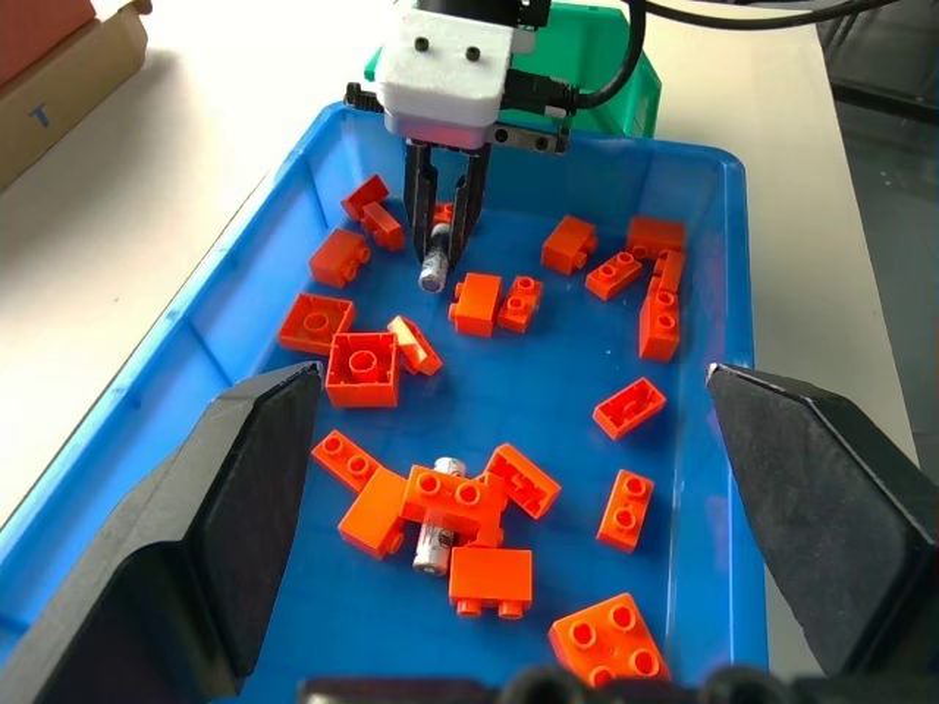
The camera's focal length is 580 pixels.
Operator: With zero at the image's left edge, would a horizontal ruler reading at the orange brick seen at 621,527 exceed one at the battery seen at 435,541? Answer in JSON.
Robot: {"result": "yes"}
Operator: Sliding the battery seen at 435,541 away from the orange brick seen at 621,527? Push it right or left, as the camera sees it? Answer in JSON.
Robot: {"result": "left"}
